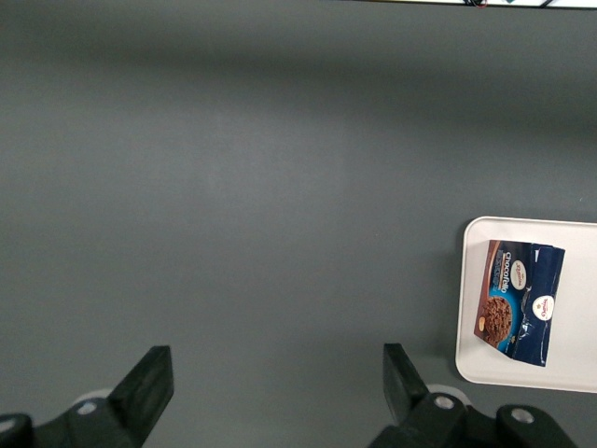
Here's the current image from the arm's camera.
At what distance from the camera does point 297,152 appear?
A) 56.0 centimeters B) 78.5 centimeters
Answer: A
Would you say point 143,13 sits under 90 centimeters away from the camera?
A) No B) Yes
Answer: B
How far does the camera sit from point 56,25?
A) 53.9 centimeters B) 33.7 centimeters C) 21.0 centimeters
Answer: A
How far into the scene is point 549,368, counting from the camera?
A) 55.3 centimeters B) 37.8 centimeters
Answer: A
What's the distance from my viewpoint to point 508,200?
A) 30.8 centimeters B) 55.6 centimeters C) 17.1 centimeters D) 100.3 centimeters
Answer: B
